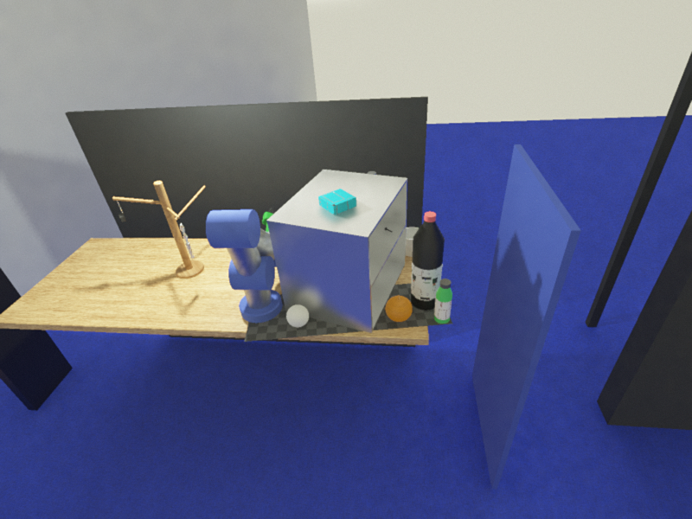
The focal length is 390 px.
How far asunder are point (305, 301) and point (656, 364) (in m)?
1.350

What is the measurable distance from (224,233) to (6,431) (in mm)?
1845

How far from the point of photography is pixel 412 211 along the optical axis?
167.4cm

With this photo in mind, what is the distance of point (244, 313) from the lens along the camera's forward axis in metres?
1.205

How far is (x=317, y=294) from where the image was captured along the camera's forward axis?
1145 millimetres

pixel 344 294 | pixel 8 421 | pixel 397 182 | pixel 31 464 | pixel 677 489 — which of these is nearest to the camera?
pixel 344 294

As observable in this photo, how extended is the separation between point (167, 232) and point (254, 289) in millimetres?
959

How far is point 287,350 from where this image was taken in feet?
7.206

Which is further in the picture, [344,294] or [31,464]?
[31,464]

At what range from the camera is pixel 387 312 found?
1.159 m

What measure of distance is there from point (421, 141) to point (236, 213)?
2.687 feet

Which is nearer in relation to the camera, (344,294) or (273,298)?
(344,294)

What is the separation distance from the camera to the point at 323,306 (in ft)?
3.820

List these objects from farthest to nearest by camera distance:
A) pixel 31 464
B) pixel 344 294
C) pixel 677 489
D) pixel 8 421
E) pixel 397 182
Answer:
pixel 8 421
pixel 31 464
pixel 677 489
pixel 397 182
pixel 344 294

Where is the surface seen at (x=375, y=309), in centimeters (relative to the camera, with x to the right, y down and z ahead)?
(9.2, 15.4, 121.7)

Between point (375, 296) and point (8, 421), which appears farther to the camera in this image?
point (8, 421)

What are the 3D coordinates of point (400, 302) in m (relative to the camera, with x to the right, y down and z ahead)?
(0.157, 0.124, 1.141)

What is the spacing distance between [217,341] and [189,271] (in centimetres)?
96.9

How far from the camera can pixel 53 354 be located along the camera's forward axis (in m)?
2.069

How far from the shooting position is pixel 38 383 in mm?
1986

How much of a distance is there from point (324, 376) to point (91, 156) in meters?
1.483

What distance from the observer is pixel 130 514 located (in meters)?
1.557

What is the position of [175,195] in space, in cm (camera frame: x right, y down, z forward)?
(-76.7, -28.5, 176.5)
